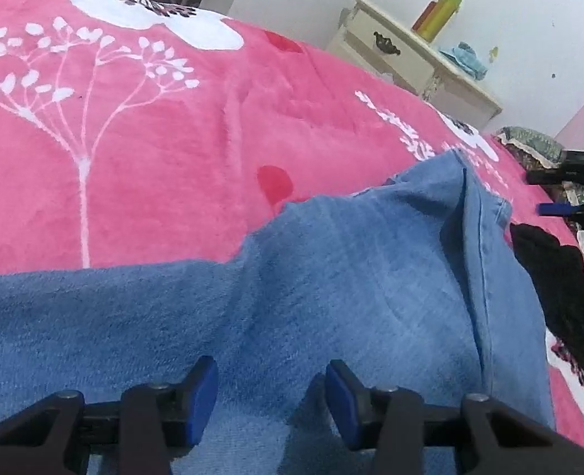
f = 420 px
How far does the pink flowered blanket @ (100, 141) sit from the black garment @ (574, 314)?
About 51 centimetres.
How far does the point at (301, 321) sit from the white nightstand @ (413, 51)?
About 128 centimetres.
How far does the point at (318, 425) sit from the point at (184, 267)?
About 8 centimetres.
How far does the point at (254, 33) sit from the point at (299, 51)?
About 6 centimetres.
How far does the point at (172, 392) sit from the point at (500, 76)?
About 159 centimetres.
